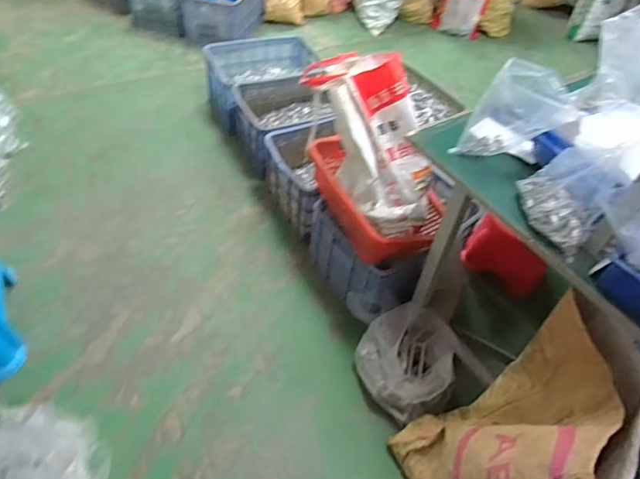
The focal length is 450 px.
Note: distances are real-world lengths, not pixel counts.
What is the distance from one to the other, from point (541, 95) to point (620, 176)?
0.24 metres

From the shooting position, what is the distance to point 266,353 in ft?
4.65

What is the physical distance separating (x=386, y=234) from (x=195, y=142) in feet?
3.79

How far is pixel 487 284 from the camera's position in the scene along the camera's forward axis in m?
1.57

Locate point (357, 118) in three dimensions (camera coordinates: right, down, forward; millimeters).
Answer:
(105, -339, 1234)

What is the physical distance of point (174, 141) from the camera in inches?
80.95

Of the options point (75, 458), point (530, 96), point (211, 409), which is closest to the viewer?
point (530, 96)

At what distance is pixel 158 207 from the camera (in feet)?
5.93

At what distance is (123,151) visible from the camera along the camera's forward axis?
6.502ft

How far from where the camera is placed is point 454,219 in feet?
3.78

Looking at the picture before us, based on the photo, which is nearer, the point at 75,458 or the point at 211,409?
the point at 75,458

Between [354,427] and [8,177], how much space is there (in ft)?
5.16

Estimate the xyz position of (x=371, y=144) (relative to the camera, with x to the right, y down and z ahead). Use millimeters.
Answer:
(144, -270, 1255)

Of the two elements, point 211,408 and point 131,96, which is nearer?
point 211,408

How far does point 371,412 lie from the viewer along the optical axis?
1.35 m

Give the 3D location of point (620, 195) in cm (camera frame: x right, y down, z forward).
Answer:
(54.3, -8.1, 80.5)

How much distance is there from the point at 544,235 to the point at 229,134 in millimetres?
1544

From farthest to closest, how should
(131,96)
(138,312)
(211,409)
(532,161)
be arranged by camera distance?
(131,96) → (138,312) → (211,409) → (532,161)

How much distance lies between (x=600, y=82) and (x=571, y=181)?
1.528 feet

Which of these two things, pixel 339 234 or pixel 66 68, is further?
pixel 66 68

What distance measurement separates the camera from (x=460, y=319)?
60.91 inches

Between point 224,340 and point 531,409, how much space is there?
0.87 metres

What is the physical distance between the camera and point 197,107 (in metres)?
2.25
